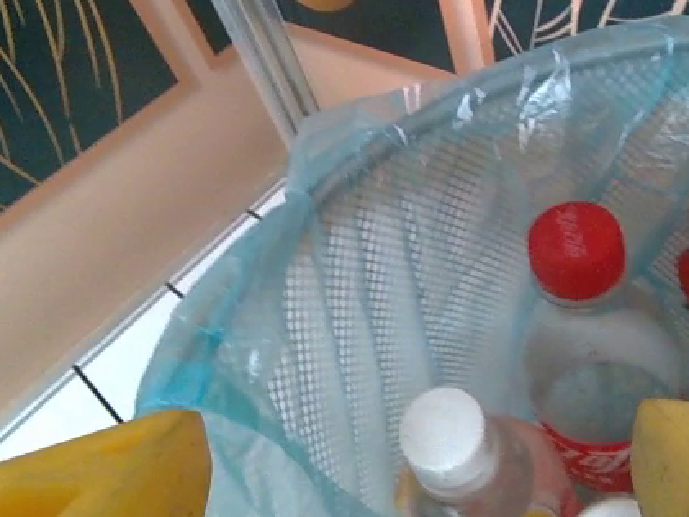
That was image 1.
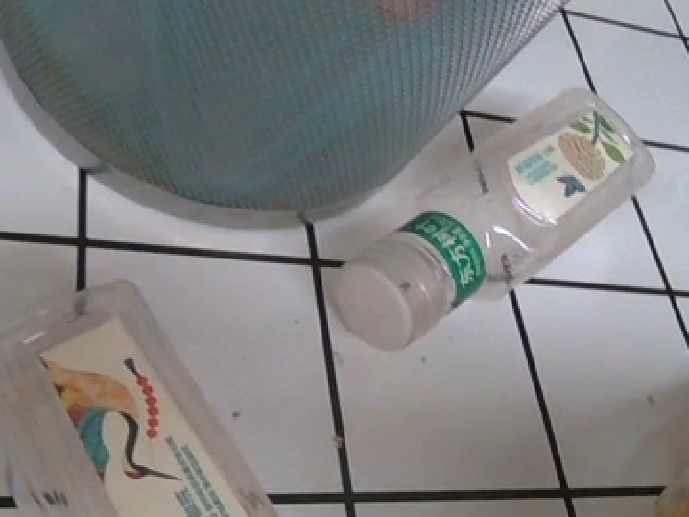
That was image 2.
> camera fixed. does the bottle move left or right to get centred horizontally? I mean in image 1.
left
